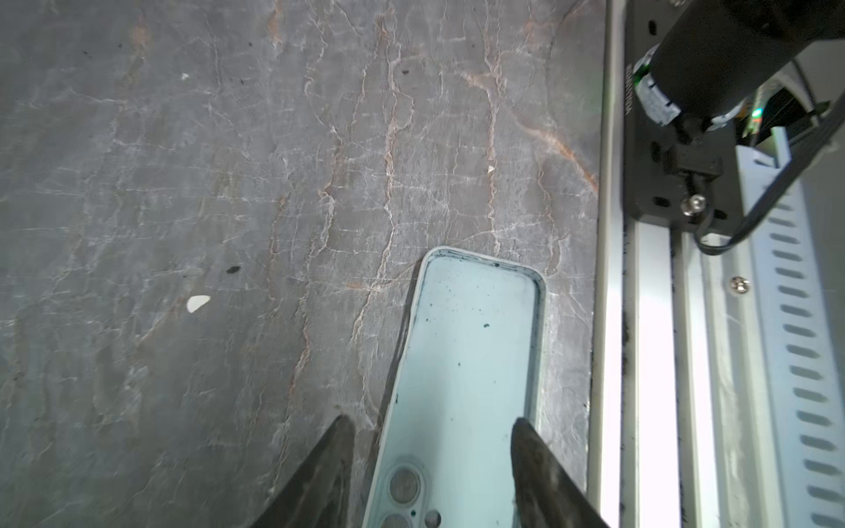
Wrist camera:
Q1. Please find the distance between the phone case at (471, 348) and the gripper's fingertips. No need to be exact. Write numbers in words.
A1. seven centimetres

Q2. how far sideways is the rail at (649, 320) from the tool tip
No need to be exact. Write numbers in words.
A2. thirteen centimetres to the right

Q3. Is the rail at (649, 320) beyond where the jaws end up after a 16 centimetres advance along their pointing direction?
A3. no

